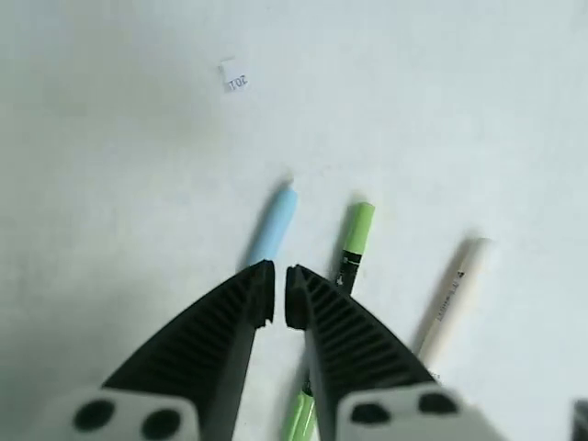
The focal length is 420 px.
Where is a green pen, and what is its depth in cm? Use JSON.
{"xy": [356, 234], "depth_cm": 20.4}
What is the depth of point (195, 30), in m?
0.198
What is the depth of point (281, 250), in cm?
21.2
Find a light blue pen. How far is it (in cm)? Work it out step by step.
Pixel: (274, 225)
Edge pixels: (259, 222), (285, 233)
Apparent span = √((285 − 259)² + (233 − 222)²) = 28 px
Actual span ≈ 1.4 cm
Distance from the camera = focal length × actual span / apparent span = 420 × 1.4 / 28 = 21.0 cm
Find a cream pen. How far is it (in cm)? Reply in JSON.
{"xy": [462, 295], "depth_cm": 21.5}
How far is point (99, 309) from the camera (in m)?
0.210
